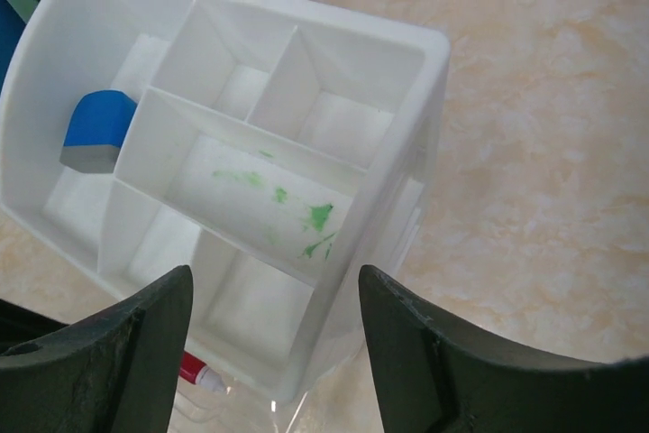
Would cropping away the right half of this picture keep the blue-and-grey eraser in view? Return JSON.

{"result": "yes"}

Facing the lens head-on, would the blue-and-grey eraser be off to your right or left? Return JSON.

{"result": "right"}

